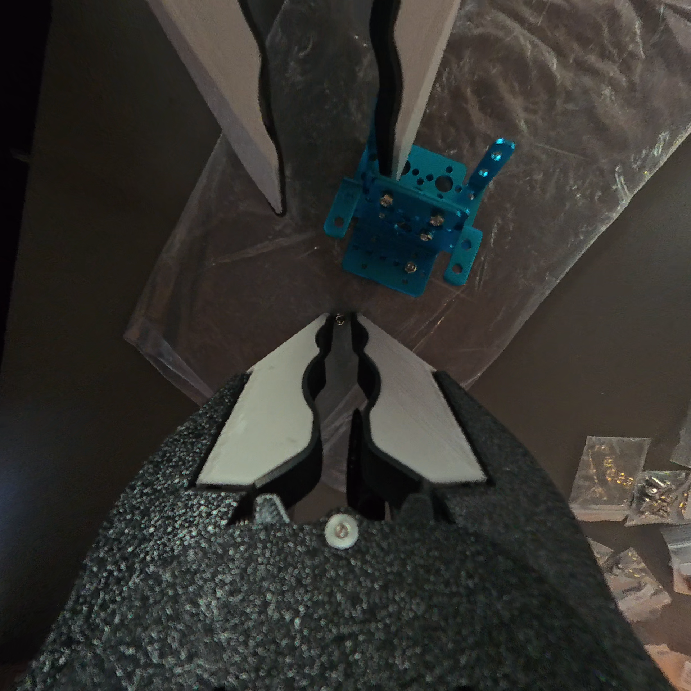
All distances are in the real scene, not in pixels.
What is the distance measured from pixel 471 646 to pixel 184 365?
6.47 inches

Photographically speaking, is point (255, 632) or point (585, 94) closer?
point (255, 632)

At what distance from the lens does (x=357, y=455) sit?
0.174 metres

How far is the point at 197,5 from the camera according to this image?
0.069m

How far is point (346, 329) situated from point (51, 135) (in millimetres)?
164

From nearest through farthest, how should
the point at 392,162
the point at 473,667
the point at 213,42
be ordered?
the point at 473,667, the point at 213,42, the point at 392,162

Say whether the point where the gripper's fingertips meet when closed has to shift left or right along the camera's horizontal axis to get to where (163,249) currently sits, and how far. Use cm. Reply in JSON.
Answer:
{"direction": "left", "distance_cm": 9.1}

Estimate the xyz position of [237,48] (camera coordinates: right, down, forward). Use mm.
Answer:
(-28, -78, 76)

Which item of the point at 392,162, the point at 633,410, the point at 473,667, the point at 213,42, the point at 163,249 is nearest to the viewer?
the point at 473,667

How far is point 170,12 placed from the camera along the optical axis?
6.9 centimetres

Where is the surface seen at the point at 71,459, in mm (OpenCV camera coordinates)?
(-166, 69, 175)

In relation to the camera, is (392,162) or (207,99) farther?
(392,162)

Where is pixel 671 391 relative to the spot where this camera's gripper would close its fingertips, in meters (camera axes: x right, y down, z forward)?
(0.184, 0.041, 0.011)

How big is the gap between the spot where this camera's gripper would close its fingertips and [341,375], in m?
0.033

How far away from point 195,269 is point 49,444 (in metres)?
0.142

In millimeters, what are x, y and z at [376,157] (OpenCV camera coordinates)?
(13, -80, 124)

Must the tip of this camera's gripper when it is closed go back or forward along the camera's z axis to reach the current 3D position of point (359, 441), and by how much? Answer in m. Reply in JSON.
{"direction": "forward", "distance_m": 0.020}

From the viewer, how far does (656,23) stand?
0.122 m

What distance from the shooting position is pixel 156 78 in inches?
5.06

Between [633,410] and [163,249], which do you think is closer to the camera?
[163,249]

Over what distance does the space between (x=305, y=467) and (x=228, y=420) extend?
25 mm

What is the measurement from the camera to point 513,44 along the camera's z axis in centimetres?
12.4

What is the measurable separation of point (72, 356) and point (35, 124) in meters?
0.111

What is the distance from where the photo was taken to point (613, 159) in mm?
135

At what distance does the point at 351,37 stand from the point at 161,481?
0.178 m

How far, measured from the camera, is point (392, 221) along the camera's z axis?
125 mm

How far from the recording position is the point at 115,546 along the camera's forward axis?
0.174ft
